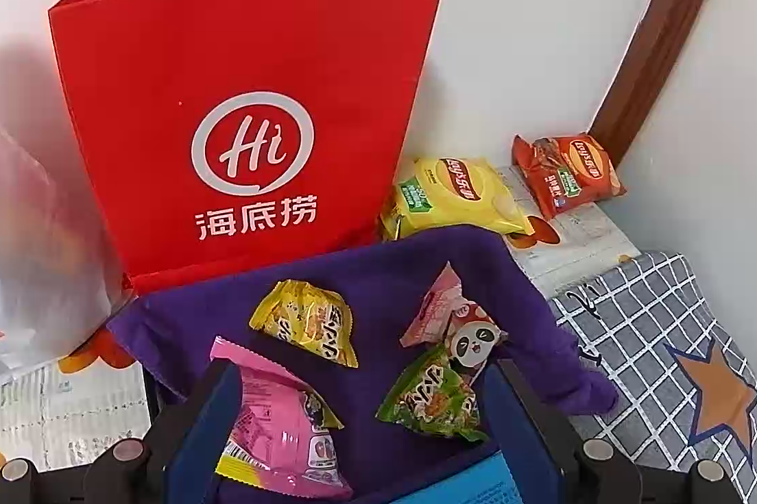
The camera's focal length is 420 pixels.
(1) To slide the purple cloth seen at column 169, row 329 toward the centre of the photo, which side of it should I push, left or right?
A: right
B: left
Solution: B
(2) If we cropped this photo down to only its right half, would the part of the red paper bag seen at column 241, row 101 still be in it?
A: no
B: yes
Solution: A
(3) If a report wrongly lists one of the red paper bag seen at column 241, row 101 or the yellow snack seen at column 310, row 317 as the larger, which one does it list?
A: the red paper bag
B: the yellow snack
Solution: B
